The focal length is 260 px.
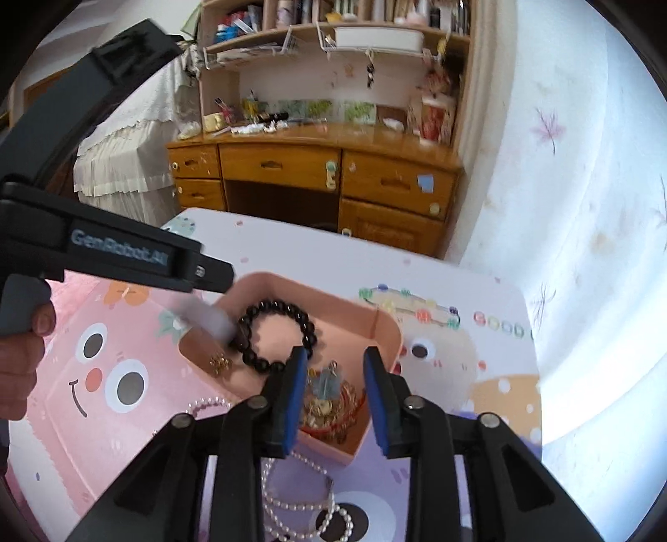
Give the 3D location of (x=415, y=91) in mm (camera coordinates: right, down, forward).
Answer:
(344, -835, 813)

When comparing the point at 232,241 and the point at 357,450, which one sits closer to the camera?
the point at 357,450

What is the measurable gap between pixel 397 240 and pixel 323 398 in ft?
2.249

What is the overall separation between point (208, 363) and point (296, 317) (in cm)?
10.5

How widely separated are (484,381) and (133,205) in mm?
1600

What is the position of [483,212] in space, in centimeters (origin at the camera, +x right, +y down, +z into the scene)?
(24.4, -12.3, 35.6)

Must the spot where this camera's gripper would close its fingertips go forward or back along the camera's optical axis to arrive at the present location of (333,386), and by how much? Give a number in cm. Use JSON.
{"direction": "forward", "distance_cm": 8.2}

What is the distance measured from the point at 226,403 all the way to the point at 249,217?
344 mm

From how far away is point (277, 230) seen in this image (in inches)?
16.17

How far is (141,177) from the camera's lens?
2.903 ft

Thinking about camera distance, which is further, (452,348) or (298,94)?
(298,94)

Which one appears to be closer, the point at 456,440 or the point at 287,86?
the point at 456,440

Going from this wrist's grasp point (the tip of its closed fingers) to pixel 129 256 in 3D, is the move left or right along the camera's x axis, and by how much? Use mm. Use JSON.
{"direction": "left", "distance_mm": 67}

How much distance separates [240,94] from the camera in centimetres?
106.4

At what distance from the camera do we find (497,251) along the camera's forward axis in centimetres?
35.6

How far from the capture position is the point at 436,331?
0.274 meters

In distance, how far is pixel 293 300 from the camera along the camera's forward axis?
27.5 cm

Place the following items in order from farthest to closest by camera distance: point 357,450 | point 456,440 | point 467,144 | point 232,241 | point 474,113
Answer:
1. point 467,144
2. point 474,113
3. point 232,241
4. point 357,450
5. point 456,440

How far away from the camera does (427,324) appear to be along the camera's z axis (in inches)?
11.11

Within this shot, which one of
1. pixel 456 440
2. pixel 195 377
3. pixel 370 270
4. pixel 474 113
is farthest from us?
pixel 474 113

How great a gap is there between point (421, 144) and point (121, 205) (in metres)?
1.592

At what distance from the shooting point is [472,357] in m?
0.248

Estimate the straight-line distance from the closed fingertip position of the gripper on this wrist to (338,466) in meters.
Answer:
0.116

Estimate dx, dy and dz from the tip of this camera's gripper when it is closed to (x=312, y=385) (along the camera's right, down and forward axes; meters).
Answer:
(-0.021, 0.049, 0.084)

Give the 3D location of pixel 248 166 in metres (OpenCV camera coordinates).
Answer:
(-0.307, -0.433, 0.803)

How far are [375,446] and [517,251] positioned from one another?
1.165 feet

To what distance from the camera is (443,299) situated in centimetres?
31.2
